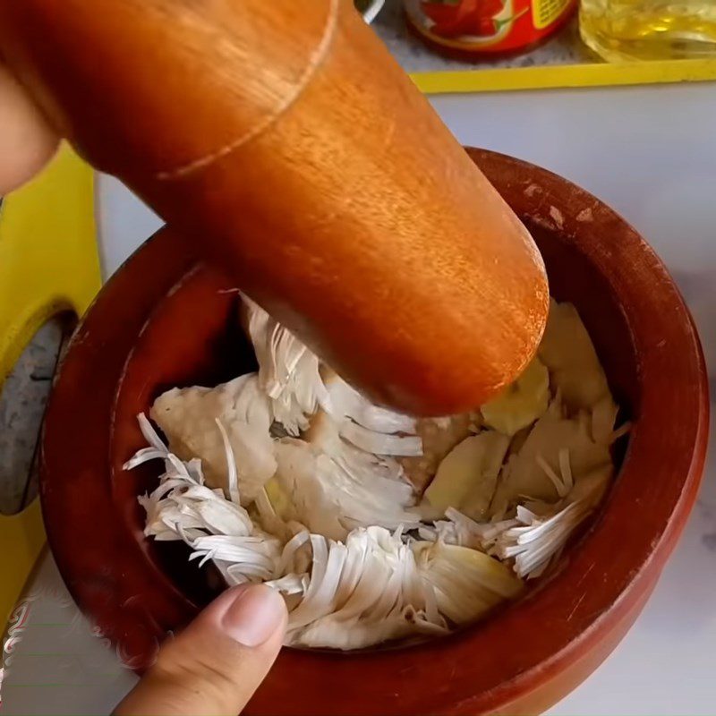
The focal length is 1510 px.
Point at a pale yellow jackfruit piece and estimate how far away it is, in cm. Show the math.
Position in the image: (207, 438)
Opposite edges: (167, 391), (275, 472)
Apparent size = sqrt((275 - 167)^2 + (472 - 391)^2) = 135 px
Physical size: about 3.3 cm
Depth = focal length * physical size / apparent size = 1510 * 3.3 / 135 = 36.9 cm
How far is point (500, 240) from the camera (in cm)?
30.9
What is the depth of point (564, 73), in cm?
45.7
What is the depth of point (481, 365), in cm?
31.6
